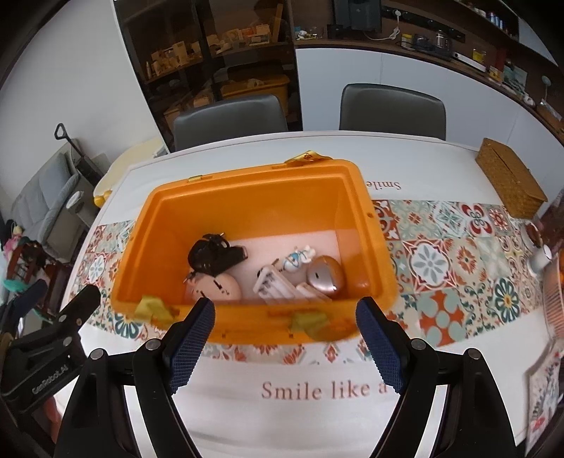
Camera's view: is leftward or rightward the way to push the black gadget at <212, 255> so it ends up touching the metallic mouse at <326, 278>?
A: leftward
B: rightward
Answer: B: rightward
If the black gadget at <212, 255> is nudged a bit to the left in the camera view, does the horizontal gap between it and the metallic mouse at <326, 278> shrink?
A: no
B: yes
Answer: A: no
